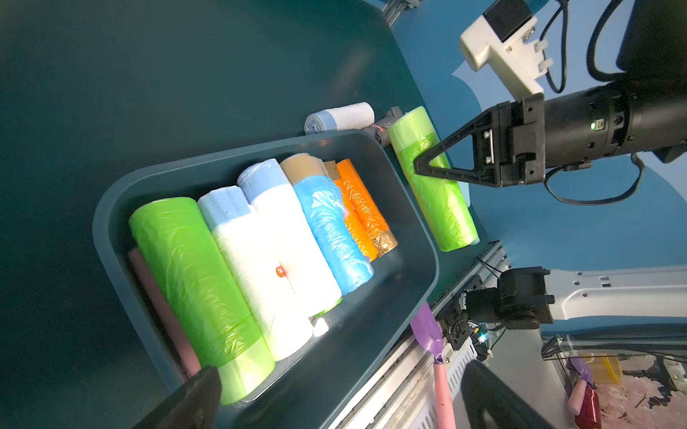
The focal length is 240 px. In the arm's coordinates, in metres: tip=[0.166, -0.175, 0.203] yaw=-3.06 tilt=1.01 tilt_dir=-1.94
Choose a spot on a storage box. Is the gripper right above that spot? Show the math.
Storage box: pixel (417, 238)
Spot straight below the gripper: (255, 356)
Gap right in the picture ≈ 0.246 m
Gap up in the picture ≈ 0.150 m
Picture right, in the arm's axes = (cos(yaw), sin(yaw)) = (cos(-3.06), sin(-3.06)) = (-0.997, -0.082)
Picture up, in the arm's axes = (-sin(yaw), cos(yaw)) = (0.082, -0.997)
Move = gap right × picture right + gap up × picture up = 0.246 × (-0.997, -0.082) + 0.150 × (0.082, -0.997) = (-0.233, -0.170) m
Goal = tip + move = (0.166, -0.175) + (-0.233, -0.170) = (-0.067, -0.345) m
Distance to move = √((-0.233)² + (-0.170)²) = 0.288 m
Lined up (within 0.02 m)? 0.288 ≥ 0.02, so no
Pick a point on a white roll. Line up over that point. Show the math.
White roll: pixel (342, 116)
Spot straight below the gripper: (255, 356)
Gap right in the picture ≈ 0.107 m
Gap up in the picture ≈ 0.318 m
Picture right, in the arm's axes = (cos(yaw), sin(yaw)) = (cos(-3.06), sin(-3.06)) = (-0.997, -0.082)
Picture up, in the arm's axes = (-sin(yaw), cos(yaw)) = (0.082, -0.997)
Move = gap right × picture right + gap up × picture up = 0.107 × (-0.997, -0.082) + 0.318 × (0.082, -0.997) = (-0.081, -0.326) m
Goal = tip + move = (0.166, -0.175) + (-0.081, -0.326) = (0.085, -0.501) m
Distance to move = √((-0.081)² + (-0.326)²) = 0.336 m
Lined up before the move (within 0.02 m)? 0.336 ≥ 0.02, so no
